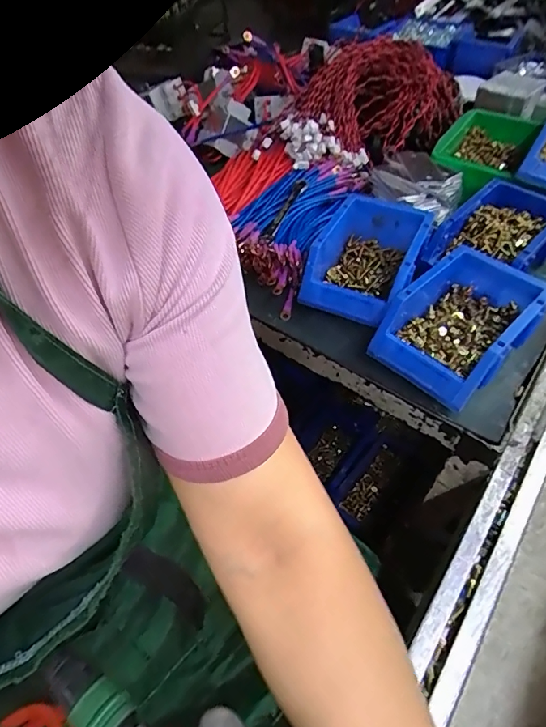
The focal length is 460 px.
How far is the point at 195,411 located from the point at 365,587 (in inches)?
5.56

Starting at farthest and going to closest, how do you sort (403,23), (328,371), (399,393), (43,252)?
(403,23) > (328,371) > (399,393) > (43,252)

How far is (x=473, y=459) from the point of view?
43.4 centimetres

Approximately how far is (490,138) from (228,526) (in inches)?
28.02

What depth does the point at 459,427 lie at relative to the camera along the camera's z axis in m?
0.425

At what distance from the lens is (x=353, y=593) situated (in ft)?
0.820

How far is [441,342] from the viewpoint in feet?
1.485

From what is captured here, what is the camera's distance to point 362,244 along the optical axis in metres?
0.571

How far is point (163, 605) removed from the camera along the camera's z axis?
15.14 inches

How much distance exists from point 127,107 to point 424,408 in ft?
1.169

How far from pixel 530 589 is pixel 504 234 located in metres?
0.369

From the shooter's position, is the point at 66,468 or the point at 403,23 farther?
the point at 403,23

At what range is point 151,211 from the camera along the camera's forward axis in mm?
192

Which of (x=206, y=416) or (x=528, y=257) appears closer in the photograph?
(x=206, y=416)

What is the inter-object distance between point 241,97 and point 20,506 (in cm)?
71.9

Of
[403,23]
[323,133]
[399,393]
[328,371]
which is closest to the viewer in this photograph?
[399,393]

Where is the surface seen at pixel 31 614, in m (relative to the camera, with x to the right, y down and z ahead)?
(-0.137, 0.143, 0.259)

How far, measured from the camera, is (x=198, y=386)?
22.3 cm

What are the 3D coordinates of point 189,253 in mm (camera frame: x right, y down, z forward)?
(-38, -50, 206)

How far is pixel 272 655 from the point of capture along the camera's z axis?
250mm

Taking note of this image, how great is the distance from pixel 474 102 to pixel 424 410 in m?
0.561

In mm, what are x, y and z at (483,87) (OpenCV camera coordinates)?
(333, -437, 722)

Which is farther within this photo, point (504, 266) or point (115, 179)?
point (504, 266)
